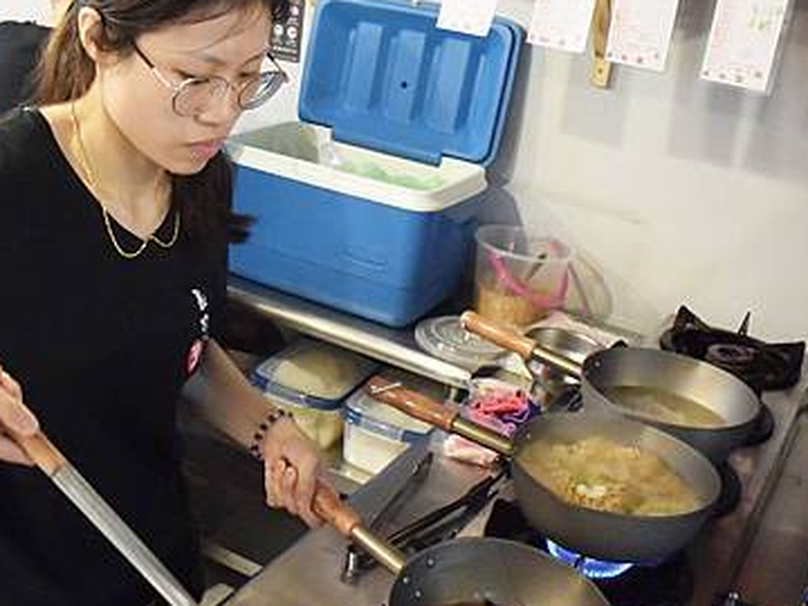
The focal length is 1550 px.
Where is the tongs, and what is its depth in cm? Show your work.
Position in the image: (438, 521)
Endpoints: (344, 577), (506, 474)
Span in the image = √((506 - 344)² + (577 - 474)²) = 192 px
Real span ≈ 22.0 cm
Distance from the camera = focal length × real span / span in the image = 1550 × 22.0 / 192 = 177.6 cm
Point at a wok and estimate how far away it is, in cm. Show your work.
Position in the image: (566, 512)
Endpoints: (369, 391), (701, 526)
Span in the image = √((701 - 369)² + (526 - 391)²) = 358 px
Real span ≈ 36.4 cm
Distance from the camera = focal length × real span / span in the image = 1550 × 36.4 / 358 = 157.6 cm
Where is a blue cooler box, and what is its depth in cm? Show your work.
Position in the image: (375, 160)
Endpoints: (313, 299), (438, 7)
Span in the image = √((438 - 313)² + (299 - 7)²) = 318 px
Real span ≈ 54.6 cm
Distance from the camera = focal length × real span / span in the image = 1550 × 54.6 / 318 = 266.1 cm
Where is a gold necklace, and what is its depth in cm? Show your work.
Position in the image: (104, 209)
Endpoints: (72, 102), (144, 252)
Span in the image = √((144 - 72)² + (252 - 102)²) = 166 px
Real span ≈ 18.1 cm
Distance from the camera = focal length × real span / span in the image = 1550 × 18.1 / 166 = 169.0 cm
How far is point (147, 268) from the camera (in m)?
1.715
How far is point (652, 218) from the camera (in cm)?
261.9
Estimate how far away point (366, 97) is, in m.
2.795
